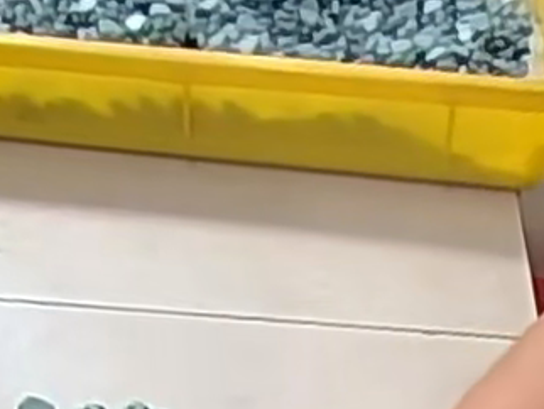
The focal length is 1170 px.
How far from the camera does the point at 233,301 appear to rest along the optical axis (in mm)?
477

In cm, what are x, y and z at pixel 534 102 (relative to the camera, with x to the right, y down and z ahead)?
(11.6, -4.5, 51.6)

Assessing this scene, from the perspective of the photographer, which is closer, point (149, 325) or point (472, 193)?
point (149, 325)

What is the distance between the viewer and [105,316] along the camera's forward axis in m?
0.474

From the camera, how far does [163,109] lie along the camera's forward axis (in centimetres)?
56.0

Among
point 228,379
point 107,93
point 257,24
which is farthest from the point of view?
point 257,24

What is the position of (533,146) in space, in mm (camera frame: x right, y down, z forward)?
(120, -27, 535)

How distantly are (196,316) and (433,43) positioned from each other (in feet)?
0.690

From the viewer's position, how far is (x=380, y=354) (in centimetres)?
46.0

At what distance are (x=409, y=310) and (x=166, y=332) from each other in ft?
0.324

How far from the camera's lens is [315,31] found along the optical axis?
66.1 cm

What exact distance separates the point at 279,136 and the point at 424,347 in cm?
14.0

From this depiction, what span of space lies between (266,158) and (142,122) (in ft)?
0.205

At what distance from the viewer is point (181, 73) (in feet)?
1.773

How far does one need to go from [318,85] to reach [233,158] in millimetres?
67

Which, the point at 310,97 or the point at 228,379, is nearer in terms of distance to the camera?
the point at 228,379

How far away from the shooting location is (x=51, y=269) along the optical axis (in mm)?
495

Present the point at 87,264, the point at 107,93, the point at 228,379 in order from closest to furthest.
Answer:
the point at 228,379
the point at 87,264
the point at 107,93

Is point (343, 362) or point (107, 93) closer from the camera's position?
point (343, 362)

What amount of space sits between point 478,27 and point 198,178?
173mm

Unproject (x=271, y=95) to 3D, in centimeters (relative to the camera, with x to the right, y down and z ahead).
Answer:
(0.0, -5.0, 53.9)

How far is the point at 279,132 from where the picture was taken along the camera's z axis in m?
0.555

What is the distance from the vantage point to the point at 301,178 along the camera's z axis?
0.575 metres
